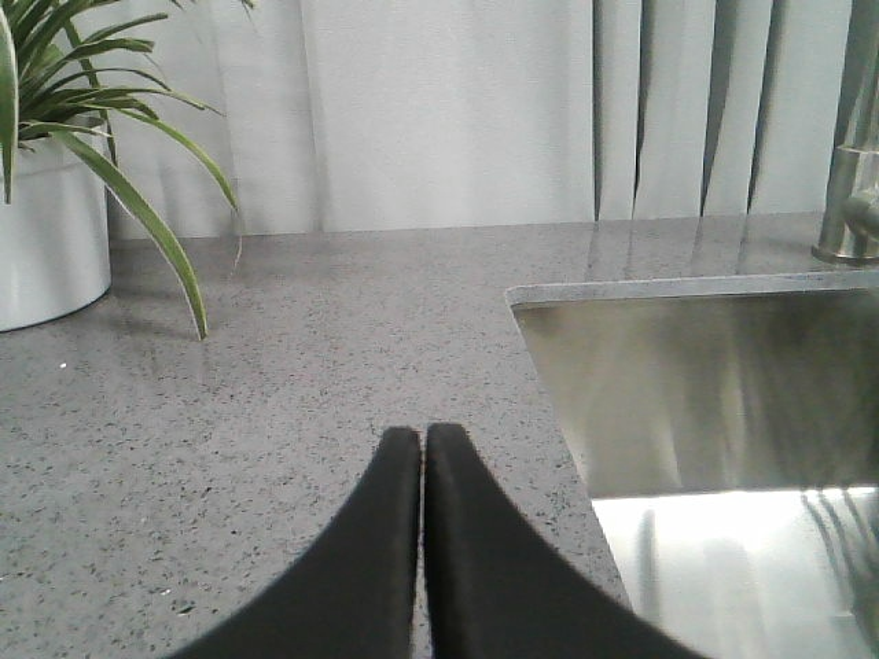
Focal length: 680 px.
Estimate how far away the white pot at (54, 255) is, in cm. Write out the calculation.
Actual span ≈ 12.6 cm
Endpoints: (54, 143), (54, 317)
Apparent span = 317 - 143 = 174 px
Distance = focal length × actual span / apparent span = 680 × 12.6 / 174 = 49.2 cm
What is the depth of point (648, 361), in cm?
54.8
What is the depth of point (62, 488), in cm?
31.3
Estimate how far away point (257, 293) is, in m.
0.547
